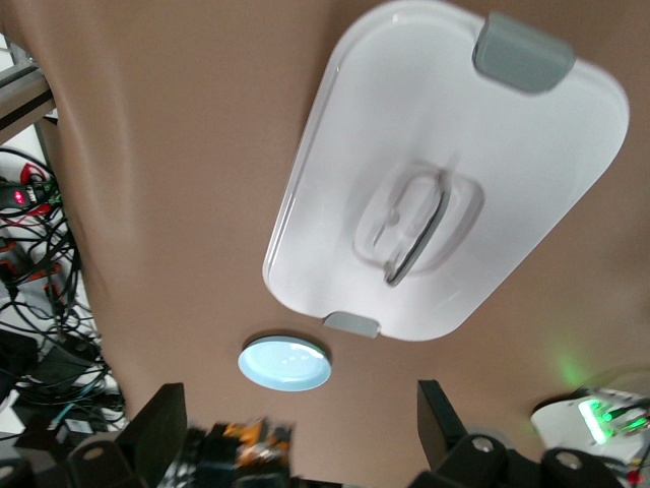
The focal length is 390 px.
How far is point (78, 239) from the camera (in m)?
0.61
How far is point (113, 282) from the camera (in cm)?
67.4
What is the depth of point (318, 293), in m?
0.43
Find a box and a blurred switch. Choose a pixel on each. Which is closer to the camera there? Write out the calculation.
Box: at (486, 131), depth ≈ 29.4 cm
Blurred switch: at (250, 443), depth ≈ 23.8 cm
Depths: 23.8 < 29.4
Closer: blurred switch
